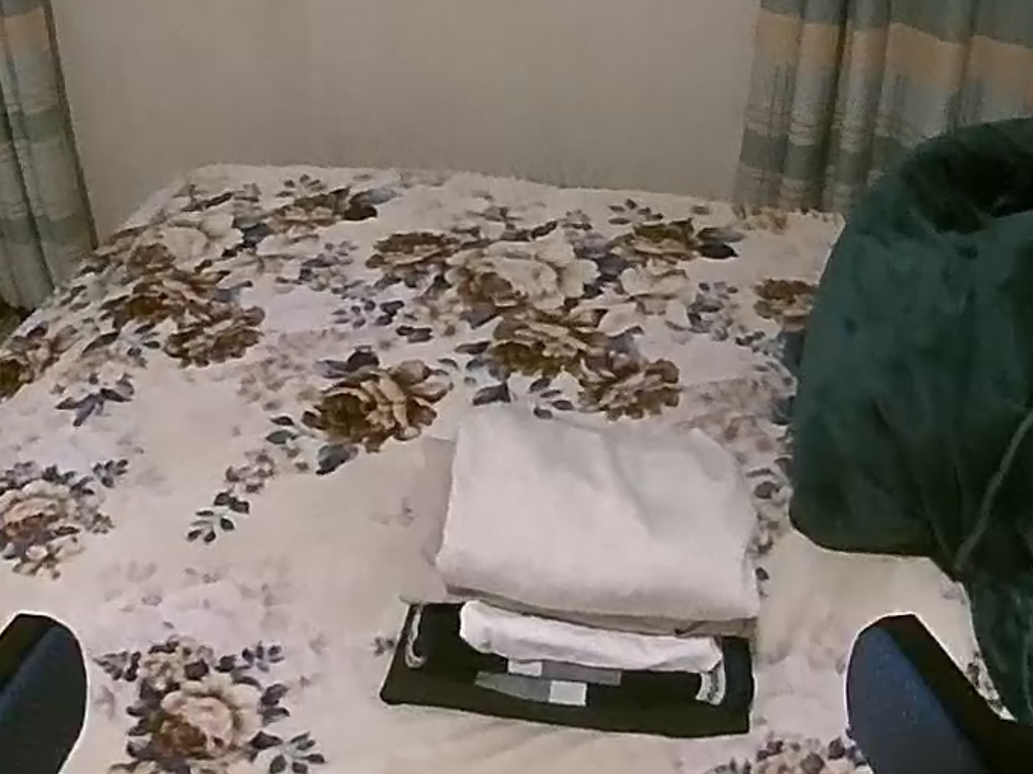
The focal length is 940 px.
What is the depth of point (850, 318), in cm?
95.1
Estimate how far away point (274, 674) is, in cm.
78.4
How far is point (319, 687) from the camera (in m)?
0.775
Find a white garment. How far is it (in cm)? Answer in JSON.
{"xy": [576, 519], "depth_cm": 67.2}
